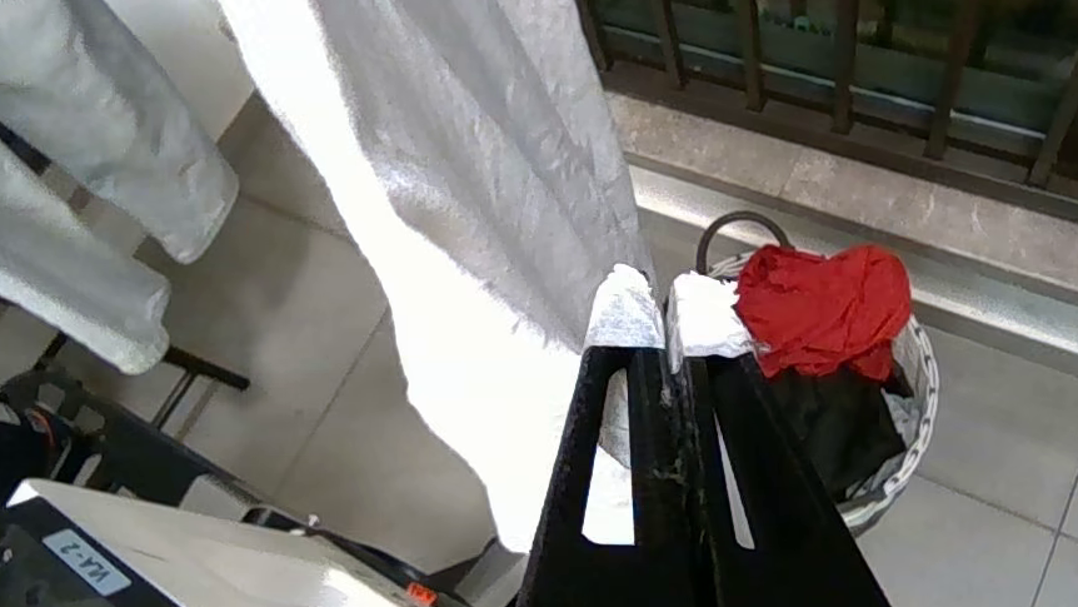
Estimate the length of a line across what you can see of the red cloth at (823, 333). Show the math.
Real size ≈ 13.7 cm
Edges: (823, 258), (823, 374)
Size in pixels = 374 - 258 = 116 px
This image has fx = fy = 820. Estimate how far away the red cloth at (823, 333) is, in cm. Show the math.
Distance = focal length · real size / size in pixels = 820 · 13.7 / 116 = 96.8 cm
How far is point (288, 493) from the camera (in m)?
1.488
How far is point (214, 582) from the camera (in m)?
0.343
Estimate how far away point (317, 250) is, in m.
1.718
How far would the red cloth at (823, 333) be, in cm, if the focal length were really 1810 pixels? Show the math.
Distance = focal length · real size / size in pixels = 1810 · 13.7 / 116 = 213.8 cm
